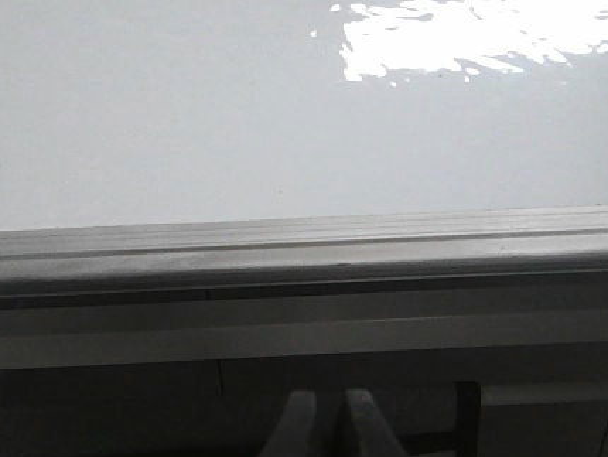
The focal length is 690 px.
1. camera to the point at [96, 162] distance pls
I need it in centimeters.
Approx. 25.2 cm.
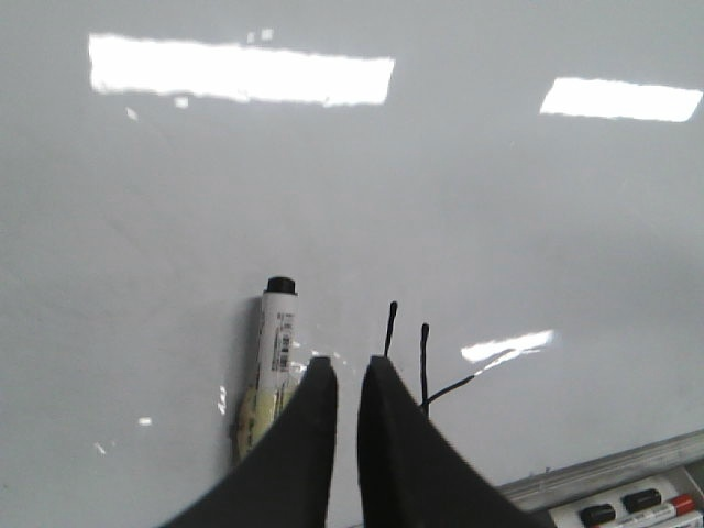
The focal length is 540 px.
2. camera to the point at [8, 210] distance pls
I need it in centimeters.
Approx. 22.2 cm.
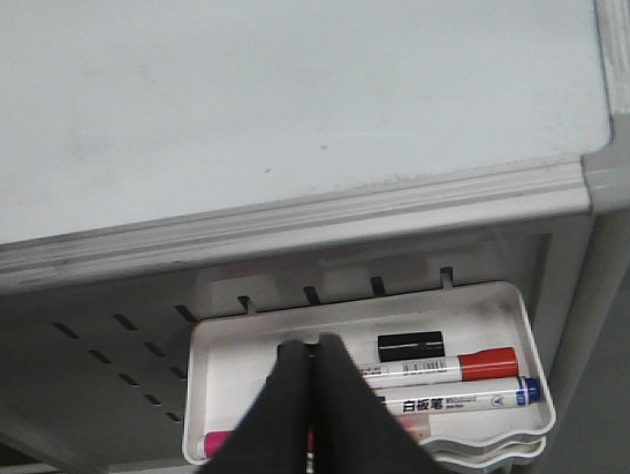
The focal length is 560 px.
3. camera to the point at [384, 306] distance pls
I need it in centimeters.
Approx. 34.2 cm.
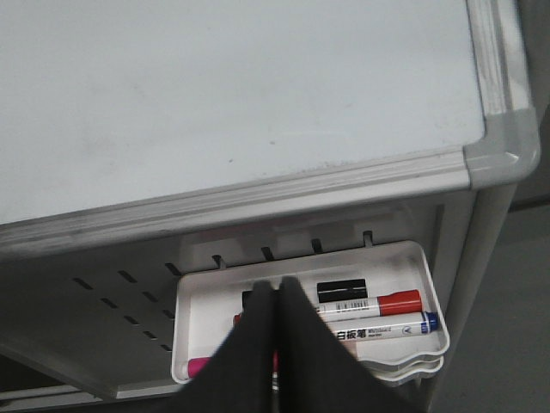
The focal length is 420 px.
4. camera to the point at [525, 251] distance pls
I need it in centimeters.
Approx. 115.6 cm.
